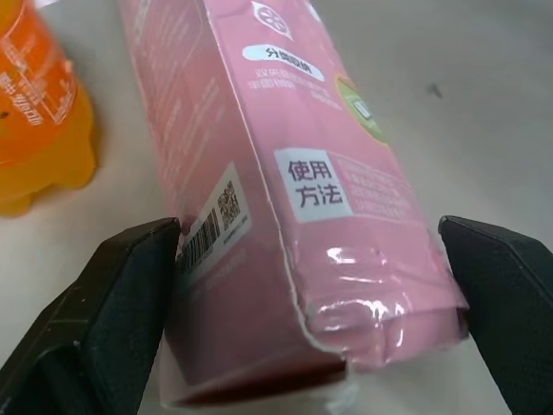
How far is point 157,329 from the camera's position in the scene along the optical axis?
8.1 centimetres

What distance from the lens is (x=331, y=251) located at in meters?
0.064

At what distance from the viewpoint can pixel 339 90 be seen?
101 millimetres

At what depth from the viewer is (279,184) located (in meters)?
0.069

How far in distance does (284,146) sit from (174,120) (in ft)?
0.153

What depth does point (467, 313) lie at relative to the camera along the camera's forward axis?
0.084 m

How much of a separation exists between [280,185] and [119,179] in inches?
3.68

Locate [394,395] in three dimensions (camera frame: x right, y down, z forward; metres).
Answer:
(0.030, 0.049, 0.095)

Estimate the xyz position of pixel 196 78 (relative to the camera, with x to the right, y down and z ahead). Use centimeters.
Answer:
(-2.0, -3.3, 9.6)

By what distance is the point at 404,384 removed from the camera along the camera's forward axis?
96 millimetres

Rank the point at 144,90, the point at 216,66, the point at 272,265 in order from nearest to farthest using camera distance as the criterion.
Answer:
the point at 272,265, the point at 216,66, the point at 144,90

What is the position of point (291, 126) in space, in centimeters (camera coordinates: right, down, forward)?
(0.3, -1.7, 7.8)

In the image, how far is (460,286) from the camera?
87 mm

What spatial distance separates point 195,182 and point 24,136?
0.064 meters

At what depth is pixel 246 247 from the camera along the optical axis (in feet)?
0.227

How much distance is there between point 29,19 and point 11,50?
0.52 inches

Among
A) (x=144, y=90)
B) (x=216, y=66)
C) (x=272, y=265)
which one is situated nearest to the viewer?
(x=272, y=265)

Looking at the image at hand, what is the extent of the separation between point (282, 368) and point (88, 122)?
11.7 cm

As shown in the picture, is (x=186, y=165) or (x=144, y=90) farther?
(x=144, y=90)

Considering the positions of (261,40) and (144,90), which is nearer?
(261,40)

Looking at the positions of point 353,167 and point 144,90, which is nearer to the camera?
point 353,167

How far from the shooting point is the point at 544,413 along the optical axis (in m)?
0.062

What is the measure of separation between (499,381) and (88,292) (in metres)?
0.081
